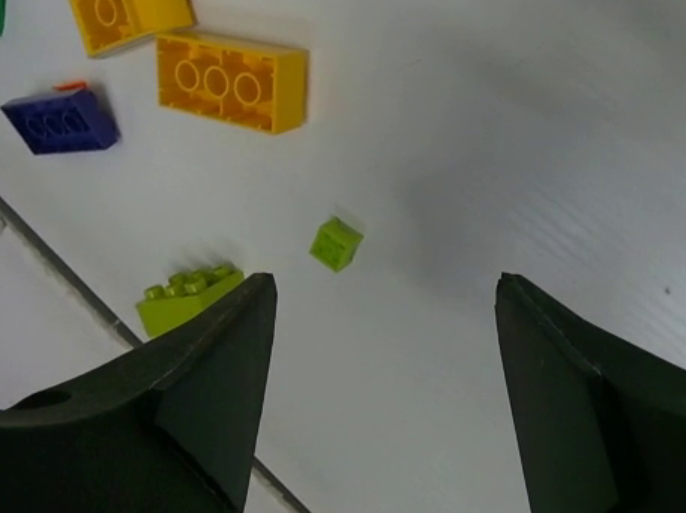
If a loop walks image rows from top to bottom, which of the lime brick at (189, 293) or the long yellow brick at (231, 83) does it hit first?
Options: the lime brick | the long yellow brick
the long yellow brick

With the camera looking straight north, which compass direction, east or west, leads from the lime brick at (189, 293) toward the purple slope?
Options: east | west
west

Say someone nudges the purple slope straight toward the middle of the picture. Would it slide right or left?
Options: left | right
right

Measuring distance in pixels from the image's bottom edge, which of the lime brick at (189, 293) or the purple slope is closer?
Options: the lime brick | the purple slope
the lime brick

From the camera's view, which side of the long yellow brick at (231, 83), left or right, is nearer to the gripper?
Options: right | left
right

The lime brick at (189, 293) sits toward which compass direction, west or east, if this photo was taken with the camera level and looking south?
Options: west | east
east

